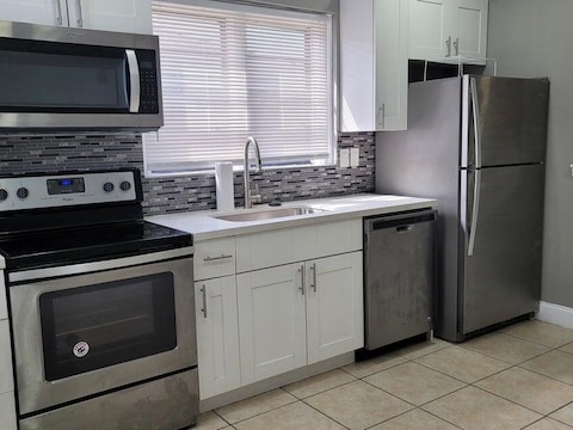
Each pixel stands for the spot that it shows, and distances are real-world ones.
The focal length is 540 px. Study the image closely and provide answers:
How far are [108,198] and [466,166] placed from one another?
2.04m

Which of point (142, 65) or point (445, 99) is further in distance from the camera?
point (445, 99)

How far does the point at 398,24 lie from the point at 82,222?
2187mm

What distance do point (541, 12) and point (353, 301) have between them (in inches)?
90.5

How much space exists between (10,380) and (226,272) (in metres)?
0.97

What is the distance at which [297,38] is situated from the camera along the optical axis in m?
3.41

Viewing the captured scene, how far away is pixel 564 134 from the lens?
139 inches

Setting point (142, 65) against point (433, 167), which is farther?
point (433, 167)

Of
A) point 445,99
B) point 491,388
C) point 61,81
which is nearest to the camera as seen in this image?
point 61,81

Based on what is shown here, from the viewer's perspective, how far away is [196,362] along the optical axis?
93.7 inches

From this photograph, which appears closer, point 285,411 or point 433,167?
point 285,411

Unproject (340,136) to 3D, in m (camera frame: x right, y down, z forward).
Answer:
(0.37, -0.53, 3.64)

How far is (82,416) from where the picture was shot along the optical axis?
2.08 m

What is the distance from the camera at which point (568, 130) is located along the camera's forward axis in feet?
11.5

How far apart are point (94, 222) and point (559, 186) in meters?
2.92

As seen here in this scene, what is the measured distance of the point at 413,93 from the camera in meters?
3.45

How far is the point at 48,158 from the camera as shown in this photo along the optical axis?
2.51 meters

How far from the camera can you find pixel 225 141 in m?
3.18

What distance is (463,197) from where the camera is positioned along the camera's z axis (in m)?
3.25

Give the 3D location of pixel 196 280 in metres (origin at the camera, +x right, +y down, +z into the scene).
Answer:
(-0.40, 0.29, 2.39)

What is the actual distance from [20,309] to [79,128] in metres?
0.80

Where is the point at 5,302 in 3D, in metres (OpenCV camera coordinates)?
(-1.00, 0.31, 1.90)

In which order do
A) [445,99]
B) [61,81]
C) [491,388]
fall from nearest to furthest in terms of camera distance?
[61,81], [491,388], [445,99]
